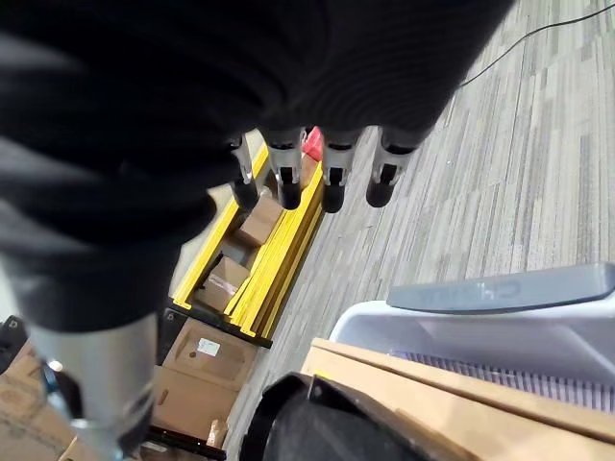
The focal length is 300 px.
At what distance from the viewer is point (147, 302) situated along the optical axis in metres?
0.08

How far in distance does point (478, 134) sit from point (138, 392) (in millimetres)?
1302

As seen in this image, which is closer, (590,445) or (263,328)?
(590,445)

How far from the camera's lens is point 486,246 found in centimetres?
84.9

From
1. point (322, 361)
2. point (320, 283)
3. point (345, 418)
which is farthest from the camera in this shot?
point (320, 283)

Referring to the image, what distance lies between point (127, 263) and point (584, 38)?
4.496ft

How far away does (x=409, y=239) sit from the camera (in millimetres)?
1134

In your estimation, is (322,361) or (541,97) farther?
(541,97)

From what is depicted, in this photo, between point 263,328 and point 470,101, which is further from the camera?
point 263,328

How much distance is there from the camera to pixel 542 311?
19.3cm

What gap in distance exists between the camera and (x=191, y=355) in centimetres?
161.0

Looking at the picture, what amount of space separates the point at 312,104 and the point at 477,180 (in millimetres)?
1103

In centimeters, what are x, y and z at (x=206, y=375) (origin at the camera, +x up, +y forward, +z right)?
(-69.4, 162.6, -46.5)

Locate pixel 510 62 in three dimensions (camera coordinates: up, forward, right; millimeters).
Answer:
(678, 1115, 808)

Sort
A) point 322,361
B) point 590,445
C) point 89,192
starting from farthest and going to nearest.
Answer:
1. point 322,361
2. point 590,445
3. point 89,192

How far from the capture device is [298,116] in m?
0.09

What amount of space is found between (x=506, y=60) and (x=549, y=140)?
1.715 ft

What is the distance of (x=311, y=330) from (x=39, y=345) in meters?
1.38

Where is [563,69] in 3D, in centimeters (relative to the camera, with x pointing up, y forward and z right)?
(53.3, 90.0, 81.8)

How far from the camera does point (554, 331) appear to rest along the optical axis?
19.1 centimetres

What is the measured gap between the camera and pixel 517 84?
3.414ft

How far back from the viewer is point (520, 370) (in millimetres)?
226

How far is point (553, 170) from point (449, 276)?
0.38 m
